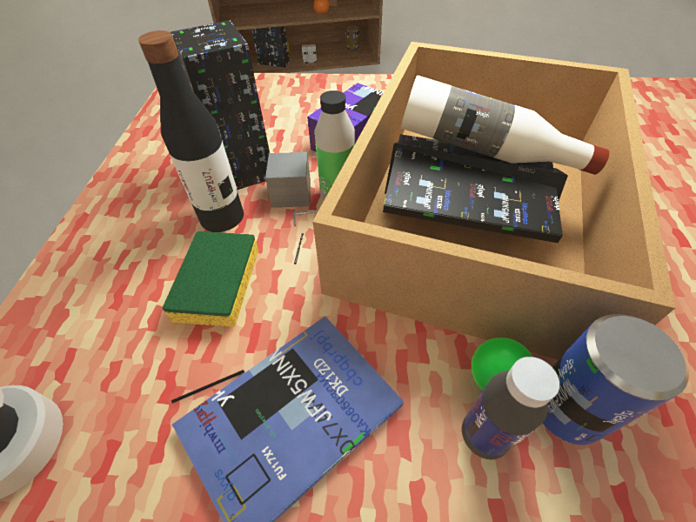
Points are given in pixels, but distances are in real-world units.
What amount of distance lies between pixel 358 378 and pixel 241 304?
15.9 cm

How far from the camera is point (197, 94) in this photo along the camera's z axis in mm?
458

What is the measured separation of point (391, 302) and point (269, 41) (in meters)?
2.109

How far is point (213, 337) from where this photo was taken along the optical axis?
429 millimetres

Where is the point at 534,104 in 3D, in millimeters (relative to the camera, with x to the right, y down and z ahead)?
(283, -237, 600)

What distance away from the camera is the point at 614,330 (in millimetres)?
291

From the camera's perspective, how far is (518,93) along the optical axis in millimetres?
596

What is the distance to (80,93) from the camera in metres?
2.073

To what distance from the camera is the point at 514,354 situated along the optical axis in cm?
35.0

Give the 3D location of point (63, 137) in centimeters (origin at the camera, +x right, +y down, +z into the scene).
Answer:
(-131.3, -57.2, 182.8)

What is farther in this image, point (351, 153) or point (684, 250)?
point (684, 250)

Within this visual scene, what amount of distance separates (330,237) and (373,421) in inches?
6.84

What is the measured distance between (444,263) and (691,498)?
11.00 inches

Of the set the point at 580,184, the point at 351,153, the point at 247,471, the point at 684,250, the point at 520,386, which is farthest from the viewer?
the point at 580,184

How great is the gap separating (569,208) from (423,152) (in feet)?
0.736

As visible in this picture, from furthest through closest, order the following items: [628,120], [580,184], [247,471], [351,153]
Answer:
[580,184], [628,120], [351,153], [247,471]

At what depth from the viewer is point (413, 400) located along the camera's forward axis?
38.3cm

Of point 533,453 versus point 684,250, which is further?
point 684,250

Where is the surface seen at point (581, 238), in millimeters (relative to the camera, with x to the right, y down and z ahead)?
(297, -28, 504)

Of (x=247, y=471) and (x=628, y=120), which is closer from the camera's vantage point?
(x=247, y=471)

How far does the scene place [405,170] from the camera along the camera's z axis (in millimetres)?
466

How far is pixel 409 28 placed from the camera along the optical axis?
2513 millimetres

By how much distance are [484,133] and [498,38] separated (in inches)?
95.23
